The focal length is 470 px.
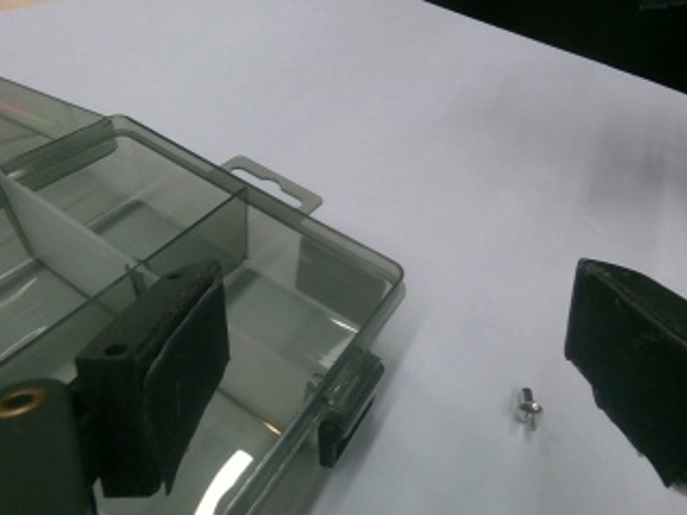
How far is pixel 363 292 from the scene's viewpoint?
0.162 metres

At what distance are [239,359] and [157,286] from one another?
5.2 centimetres

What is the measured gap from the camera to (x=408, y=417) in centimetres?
15.8

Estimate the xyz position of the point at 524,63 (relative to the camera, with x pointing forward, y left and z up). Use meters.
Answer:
(0.371, -0.146, 0.156)

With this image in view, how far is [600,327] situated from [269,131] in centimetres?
21.1

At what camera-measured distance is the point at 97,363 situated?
63 mm

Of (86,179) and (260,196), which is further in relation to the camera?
(86,179)

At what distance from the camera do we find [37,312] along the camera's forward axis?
0.163 metres

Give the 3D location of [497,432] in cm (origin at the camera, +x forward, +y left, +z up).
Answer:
(15.9, -5.3, -6.0)

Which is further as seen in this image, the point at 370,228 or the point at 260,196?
the point at 370,228

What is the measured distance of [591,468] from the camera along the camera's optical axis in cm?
15.5

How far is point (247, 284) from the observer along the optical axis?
0.184 metres

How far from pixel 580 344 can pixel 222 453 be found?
106 mm

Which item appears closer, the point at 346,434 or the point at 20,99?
the point at 346,434

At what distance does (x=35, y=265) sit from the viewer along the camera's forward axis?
17.5 centimetres

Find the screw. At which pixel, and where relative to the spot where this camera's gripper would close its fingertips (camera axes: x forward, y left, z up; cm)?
(527, 406), offset (4.9, -5.3, -4.5)

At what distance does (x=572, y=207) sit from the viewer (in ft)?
0.832

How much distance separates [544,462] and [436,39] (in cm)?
33.2
